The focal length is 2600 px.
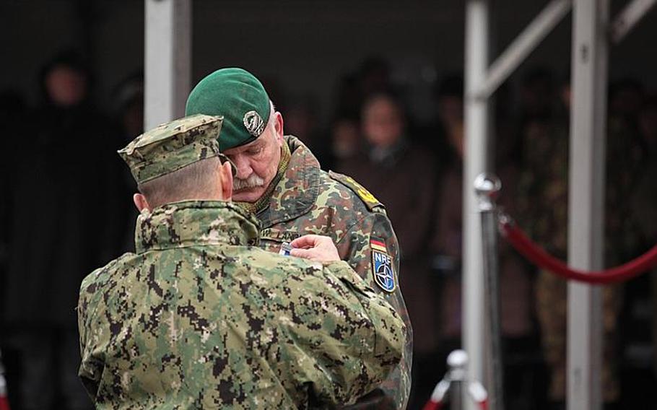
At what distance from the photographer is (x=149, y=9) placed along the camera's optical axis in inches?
316

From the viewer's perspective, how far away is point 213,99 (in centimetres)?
534

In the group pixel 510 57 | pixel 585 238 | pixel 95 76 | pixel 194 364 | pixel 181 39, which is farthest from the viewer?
pixel 95 76

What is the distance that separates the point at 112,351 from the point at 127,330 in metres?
0.05

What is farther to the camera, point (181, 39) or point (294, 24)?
point (294, 24)

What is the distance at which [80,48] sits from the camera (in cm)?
1708

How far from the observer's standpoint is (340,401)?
185 inches

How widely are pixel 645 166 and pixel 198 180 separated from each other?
9976 mm

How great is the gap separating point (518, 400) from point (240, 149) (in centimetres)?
1041

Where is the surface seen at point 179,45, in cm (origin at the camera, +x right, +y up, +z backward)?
(-46, 49, -798)

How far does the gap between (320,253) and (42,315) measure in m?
9.24

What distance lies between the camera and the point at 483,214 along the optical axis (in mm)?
8961

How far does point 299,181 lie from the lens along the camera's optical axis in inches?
221

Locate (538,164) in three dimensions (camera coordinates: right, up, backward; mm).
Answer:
(1164, 226, -14422)

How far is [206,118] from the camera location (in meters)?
4.75

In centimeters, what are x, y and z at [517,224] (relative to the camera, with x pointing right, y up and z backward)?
(106, -11, -1455)

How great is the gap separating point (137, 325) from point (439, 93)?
11.3 m

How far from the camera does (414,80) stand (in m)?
17.6

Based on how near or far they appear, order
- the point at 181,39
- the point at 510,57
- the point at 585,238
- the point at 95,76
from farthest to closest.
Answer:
the point at 95,76 > the point at 510,57 > the point at 585,238 > the point at 181,39

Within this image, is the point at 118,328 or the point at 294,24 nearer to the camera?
the point at 118,328

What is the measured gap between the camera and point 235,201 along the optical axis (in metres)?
5.59

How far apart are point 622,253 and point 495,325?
16.7 feet

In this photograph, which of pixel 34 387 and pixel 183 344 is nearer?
pixel 183 344
